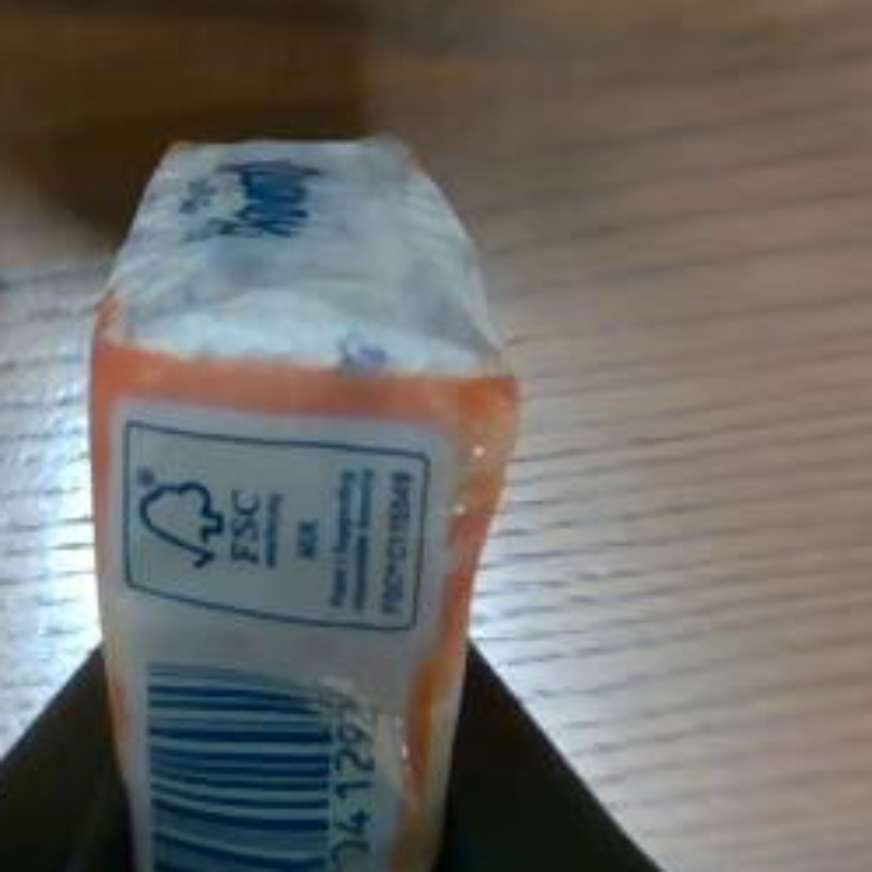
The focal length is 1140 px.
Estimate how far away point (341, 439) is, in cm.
6.1
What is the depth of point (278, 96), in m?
0.125
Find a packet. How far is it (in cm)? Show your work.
Position in the image: (306, 397)
Edges: (96, 523), (488, 523)
Size in the image = 488 - 96 = 392 px
True size: about 2.2 cm
Distance = focal length * true size / size in the image = 1140 * 2.2 / 392 = 6.4 cm
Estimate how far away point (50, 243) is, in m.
0.128
